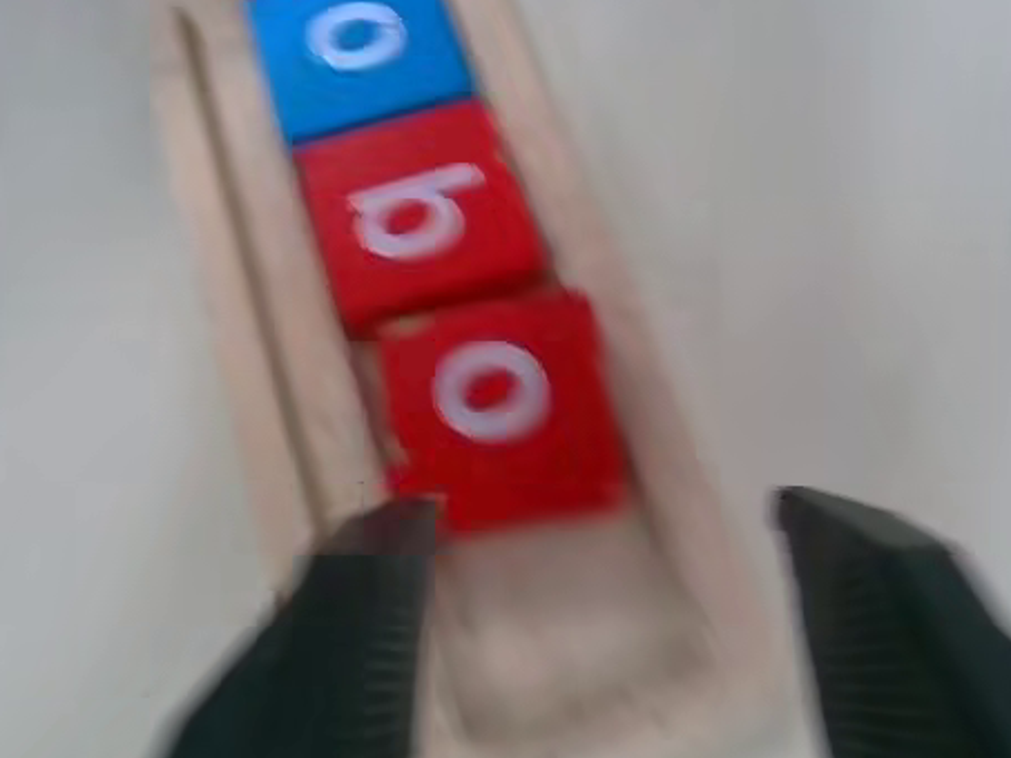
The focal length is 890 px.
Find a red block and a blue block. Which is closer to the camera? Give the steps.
Red block: at (496, 397), depth ≈ 13.0 cm
Blue block: at (358, 41), depth ≈ 15.1 cm
Compare the depths: 13.0 < 15.1
Closer to the camera: red block
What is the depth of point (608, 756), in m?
0.12
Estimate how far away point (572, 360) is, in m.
0.13
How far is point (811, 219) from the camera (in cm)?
15.0
